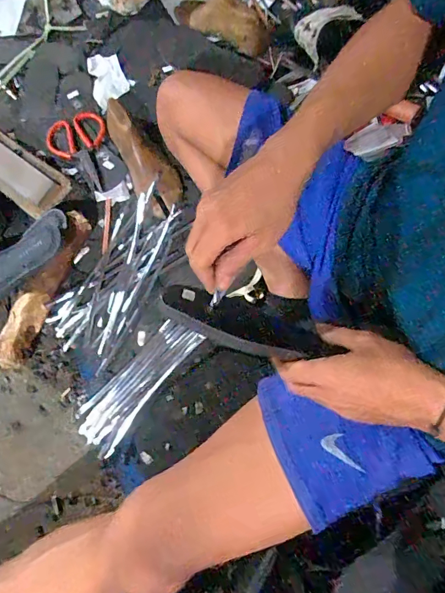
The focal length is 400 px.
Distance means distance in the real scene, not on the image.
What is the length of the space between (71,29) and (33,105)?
0.211m

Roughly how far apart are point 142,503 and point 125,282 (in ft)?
1.079

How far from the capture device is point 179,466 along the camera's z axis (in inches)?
19.43

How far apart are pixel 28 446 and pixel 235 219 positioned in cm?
52.3

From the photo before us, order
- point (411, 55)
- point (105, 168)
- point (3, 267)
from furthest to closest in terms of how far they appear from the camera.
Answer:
point (105, 168) > point (3, 267) > point (411, 55)

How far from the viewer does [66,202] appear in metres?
0.651

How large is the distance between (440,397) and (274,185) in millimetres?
212

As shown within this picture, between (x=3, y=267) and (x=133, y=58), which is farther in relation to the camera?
(x=133, y=58)

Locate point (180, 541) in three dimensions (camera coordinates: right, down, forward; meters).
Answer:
(-0.046, 0.258, 0.448)

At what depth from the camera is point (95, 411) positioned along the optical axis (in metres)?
0.624

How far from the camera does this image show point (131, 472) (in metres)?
0.597

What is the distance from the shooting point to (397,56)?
32.6cm

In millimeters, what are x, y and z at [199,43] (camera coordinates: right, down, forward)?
(-46, -516, 771)

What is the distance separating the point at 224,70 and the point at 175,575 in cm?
82.8

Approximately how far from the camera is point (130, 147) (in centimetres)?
67.0

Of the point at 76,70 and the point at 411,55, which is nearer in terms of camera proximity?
the point at 411,55

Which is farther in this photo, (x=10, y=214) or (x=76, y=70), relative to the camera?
(x=76, y=70)

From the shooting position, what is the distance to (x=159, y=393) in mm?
623

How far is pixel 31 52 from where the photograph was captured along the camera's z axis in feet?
2.658

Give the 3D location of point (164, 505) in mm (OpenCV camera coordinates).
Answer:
(-67, 233, 469)

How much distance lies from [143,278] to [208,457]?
30.3 cm

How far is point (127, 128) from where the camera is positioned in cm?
65.9

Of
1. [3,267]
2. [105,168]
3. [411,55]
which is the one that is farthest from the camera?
[105,168]
